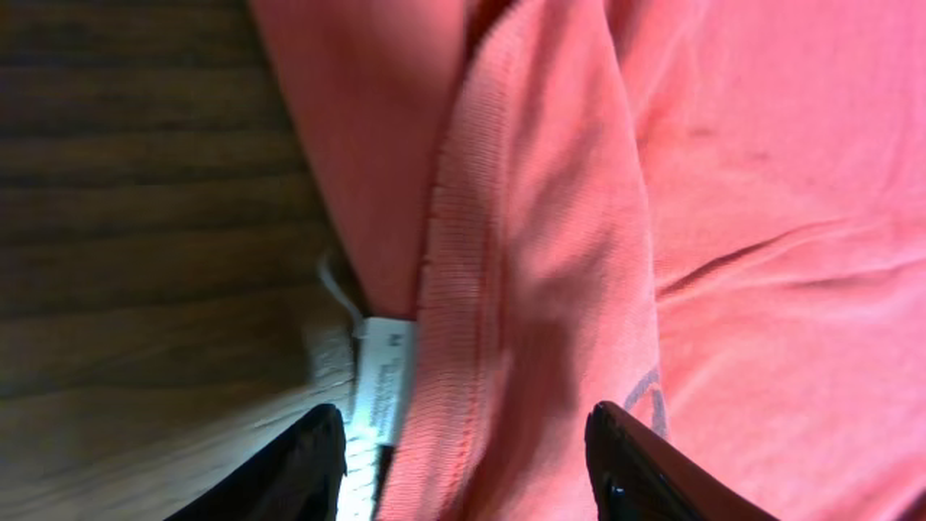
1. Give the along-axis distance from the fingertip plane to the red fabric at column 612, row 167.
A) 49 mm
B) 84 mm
A) 49 mm
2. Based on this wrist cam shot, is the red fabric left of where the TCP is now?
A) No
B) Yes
A) No
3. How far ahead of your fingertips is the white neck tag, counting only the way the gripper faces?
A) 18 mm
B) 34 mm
A) 18 mm
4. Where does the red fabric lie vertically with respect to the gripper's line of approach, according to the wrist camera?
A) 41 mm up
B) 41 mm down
A) 41 mm up
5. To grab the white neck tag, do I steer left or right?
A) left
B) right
A) left
